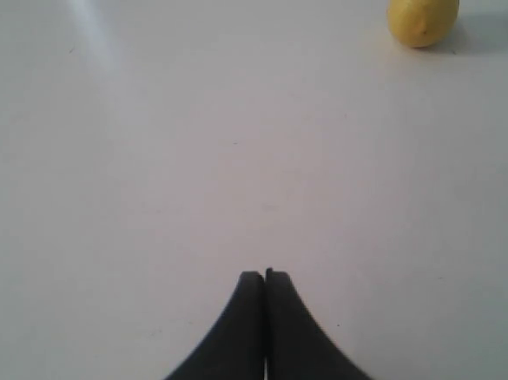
| gripper-frame vertical shift to the lemon (millimetres; count up as positive) | +76 |
| gripper advance to level with the lemon (millimetres) | 265 |
| lateral correction for the lemon (millimetres; count right as positive) | +125 |
